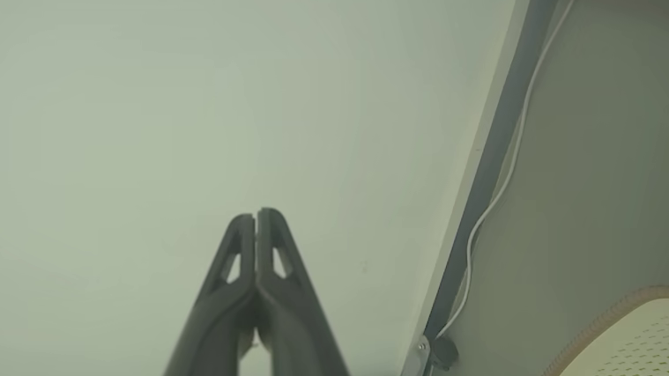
Query: depth from camera for the point at [362, 105]
No need to be exact.
Result: Approximately 70 cm.
Query: Compute the depth of the point at [385, 323] in camera coordinates. No need to be exact.
Result: It's 94 cm away.
Query: The point at [127, 222] is further than the point at [643, 146] by how much? No need to be exact.
Result: Roughly 9 cm.
Query: Which is further into the scene, the point at [654, 204] or the point at [527, 233]?
Result: Farther: the point at [527, 233]
Query: How far back from the lens is the point at [115, 54]? No need to be exact.
Result: Roughly 55 cm.
